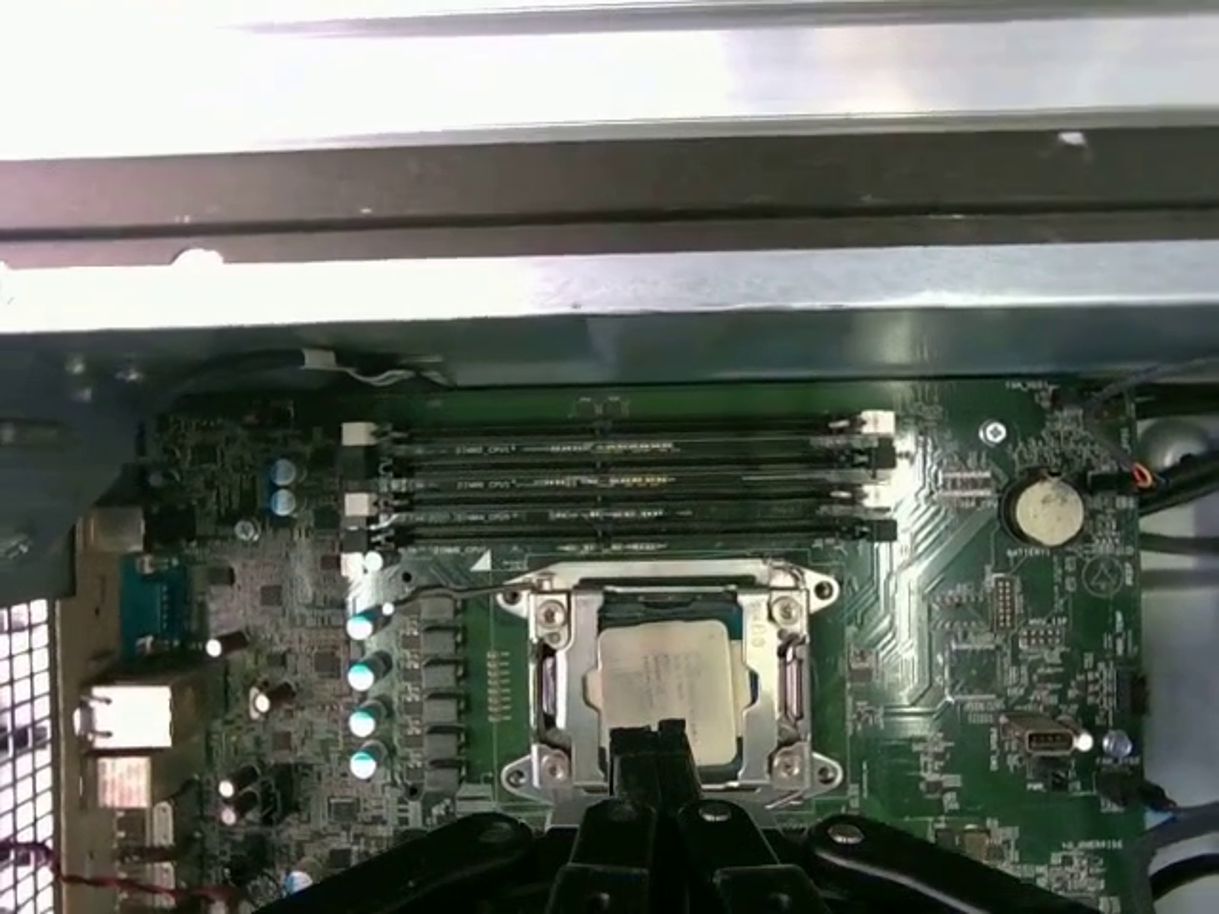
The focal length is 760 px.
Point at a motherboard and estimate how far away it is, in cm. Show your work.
Pixel: (416, 589)
Edges: (122, 635), (1139, 647)
Span in pixels = sqrt((1139 - 122)^2 + (647 - 635)^2) = 1017 px
Real span ≈ 30.4 cm
Depth = focal length * real span / span in pixels = 760 * 30.4 / 1017 = 22.7 cm
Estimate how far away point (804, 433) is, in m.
0.226
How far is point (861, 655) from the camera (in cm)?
22.7
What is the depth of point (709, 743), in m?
0.219
